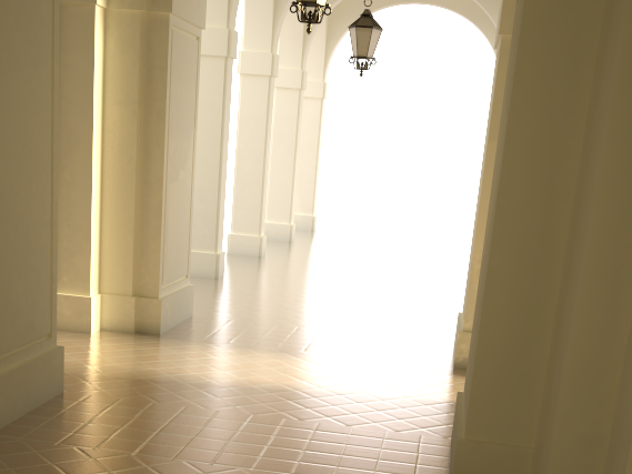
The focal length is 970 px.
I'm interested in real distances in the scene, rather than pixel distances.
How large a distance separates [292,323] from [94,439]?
5.99 m

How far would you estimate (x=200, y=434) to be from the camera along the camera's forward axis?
772cm

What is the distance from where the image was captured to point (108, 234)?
11592 mm

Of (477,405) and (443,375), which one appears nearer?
(477,405)

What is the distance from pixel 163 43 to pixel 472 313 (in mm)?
4565

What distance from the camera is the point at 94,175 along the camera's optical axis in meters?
11.3

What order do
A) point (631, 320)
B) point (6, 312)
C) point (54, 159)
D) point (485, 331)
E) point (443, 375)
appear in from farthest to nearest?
1. point (443, 375)
2. point (54, 159)
3. point (6, 312)
4. point (485, 331)
5. point (631, 320)

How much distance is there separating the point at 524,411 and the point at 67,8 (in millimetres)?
7066

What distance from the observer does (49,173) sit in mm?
8298

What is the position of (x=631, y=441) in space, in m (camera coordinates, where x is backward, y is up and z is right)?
(-4.86, -1.02, 1.60)

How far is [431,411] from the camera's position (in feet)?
29.9

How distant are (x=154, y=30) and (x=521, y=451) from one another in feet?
22.5

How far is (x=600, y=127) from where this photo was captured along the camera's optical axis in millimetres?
5765

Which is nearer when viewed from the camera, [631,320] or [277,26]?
[631,320]

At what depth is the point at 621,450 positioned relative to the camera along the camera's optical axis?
199 inches

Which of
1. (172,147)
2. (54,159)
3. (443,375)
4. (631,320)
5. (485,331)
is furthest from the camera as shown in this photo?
(172,147)

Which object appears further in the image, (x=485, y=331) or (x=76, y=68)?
(x=76, y=68)

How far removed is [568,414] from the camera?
5.65 m

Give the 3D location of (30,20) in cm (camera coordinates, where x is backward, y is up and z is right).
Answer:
(-783, 160, -217)

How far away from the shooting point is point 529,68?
21.4 feet

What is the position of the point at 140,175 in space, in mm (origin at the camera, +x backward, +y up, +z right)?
(-11585, 681, -2028)

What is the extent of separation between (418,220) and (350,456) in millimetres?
29753

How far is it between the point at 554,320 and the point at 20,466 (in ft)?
12.5
